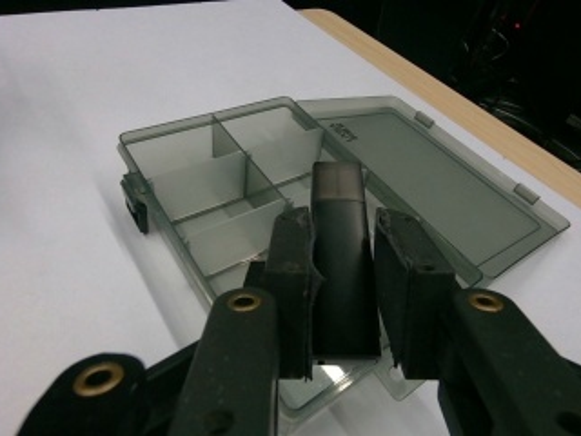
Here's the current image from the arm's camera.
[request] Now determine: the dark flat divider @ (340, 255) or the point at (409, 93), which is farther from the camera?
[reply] point at (409, 93)
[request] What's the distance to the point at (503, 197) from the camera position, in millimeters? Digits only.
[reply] 313
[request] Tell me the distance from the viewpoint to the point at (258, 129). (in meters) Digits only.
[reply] 0.304
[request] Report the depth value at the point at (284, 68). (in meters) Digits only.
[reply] 0.425
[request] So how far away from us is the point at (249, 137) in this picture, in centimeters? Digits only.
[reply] 30.3
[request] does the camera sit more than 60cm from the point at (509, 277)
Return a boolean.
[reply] false
